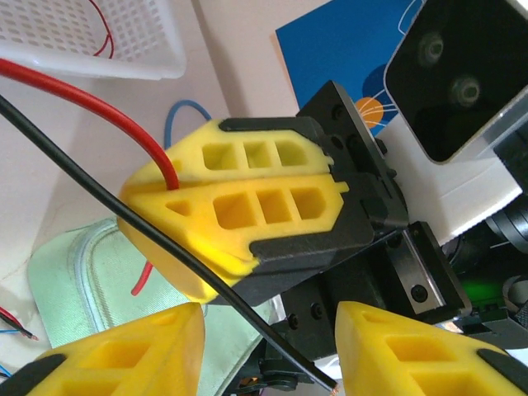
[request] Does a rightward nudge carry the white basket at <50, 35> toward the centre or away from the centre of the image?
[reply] toward the centre
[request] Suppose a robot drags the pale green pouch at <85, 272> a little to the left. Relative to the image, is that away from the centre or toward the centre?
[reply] away from the centre
